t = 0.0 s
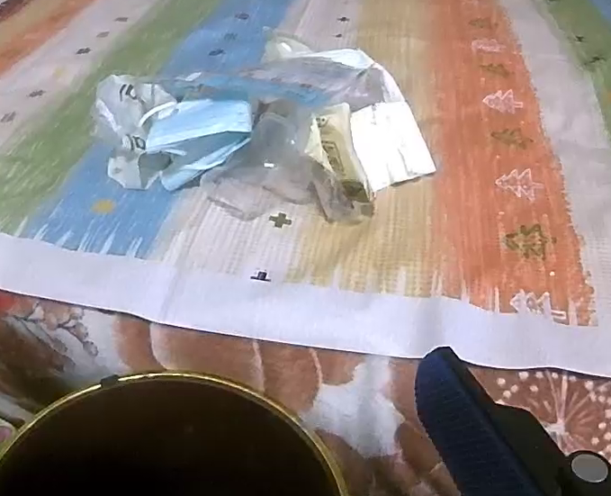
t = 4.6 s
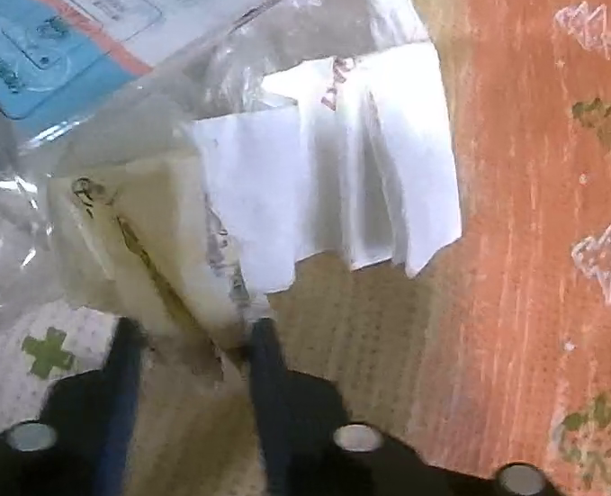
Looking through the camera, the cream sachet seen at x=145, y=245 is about 100 mm away.
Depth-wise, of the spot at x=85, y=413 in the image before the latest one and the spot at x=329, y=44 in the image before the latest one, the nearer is the spot at x=85, y=413 in the image before the latest one.
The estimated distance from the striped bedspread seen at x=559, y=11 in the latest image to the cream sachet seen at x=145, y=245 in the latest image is 260 mm.
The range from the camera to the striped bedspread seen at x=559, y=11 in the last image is 255 mm.
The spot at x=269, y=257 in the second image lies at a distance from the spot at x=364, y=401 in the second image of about 51 mm.
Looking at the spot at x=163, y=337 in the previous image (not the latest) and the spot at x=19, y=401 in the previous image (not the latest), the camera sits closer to the spot at x=163, y=337 in the previous image (not the latest).
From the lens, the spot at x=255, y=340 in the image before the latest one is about 353 mm away.
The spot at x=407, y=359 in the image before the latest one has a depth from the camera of 337 mm.
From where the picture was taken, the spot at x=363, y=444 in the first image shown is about 358 mm away.
